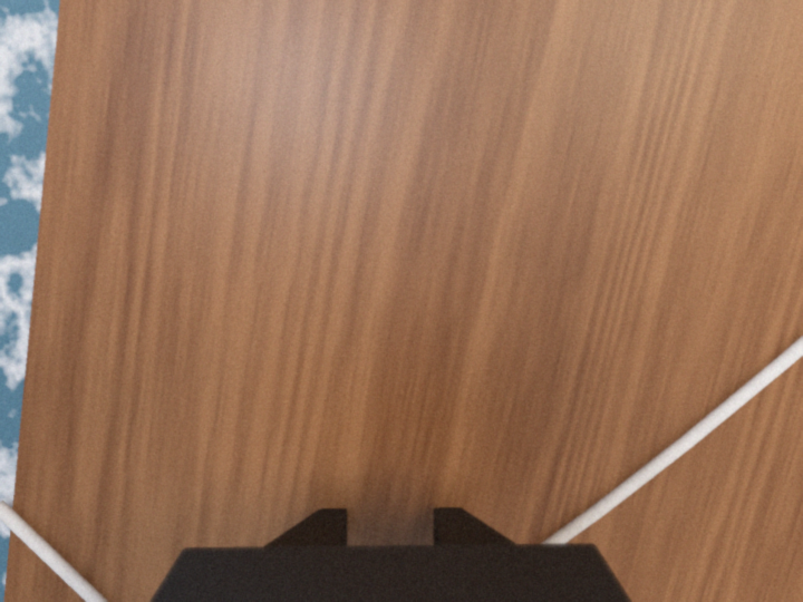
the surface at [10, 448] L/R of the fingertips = left
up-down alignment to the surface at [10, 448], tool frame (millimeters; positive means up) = +21
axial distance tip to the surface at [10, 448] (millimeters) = 5
